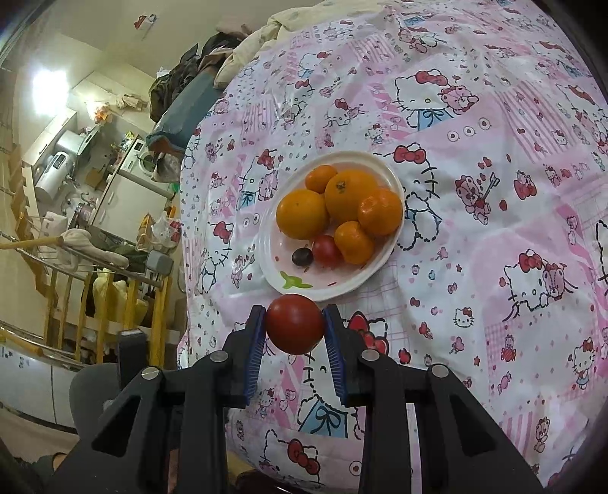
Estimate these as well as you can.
What's the depth of the white plate at [345, 277] in this frame, in m? A rough figure will do. 0.24 m
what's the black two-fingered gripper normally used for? grabbing and holding things
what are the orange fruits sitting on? they're on a white plate on top of the patterned tablecloth.
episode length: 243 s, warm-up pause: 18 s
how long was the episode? the episode was 243 s long.
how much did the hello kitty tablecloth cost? i can't tell its price from the photo.
